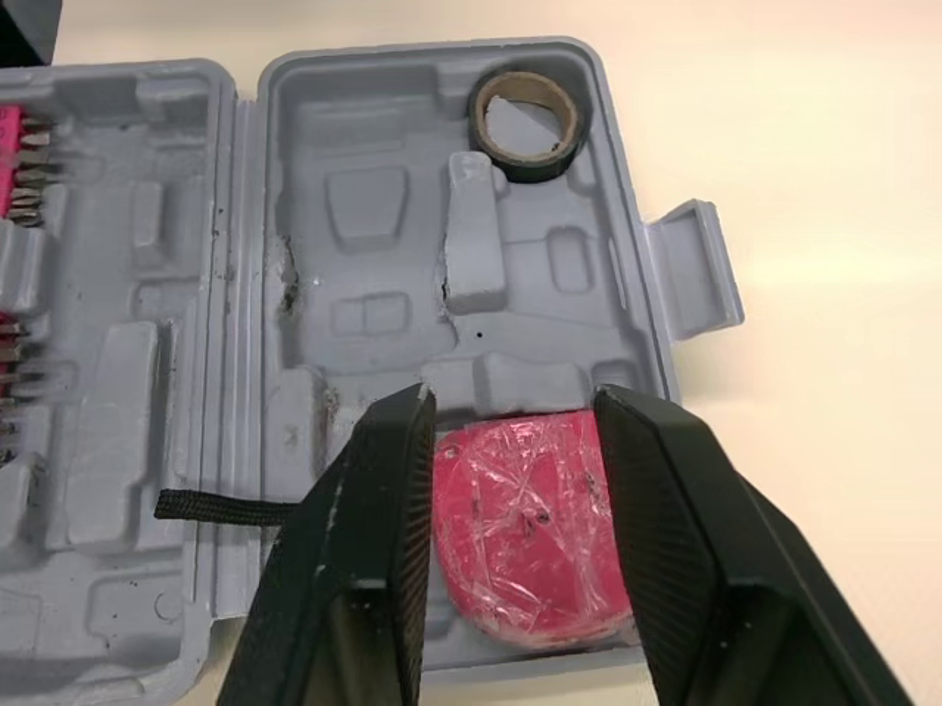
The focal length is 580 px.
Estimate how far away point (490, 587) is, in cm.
13.7
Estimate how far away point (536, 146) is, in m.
0.200
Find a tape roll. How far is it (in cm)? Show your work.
Position in the image: (521, 87)
Opposite edges: (478, 83), (570, 163)
Span in the image = √((570 - 478)² + (163 - 83)²) = 122 px
True span ≈ 4.4 cm
Depth = focal length × true span / span in the image = 580 × 4.4 / 122 = 20.9 cm
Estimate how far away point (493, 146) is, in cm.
19.4
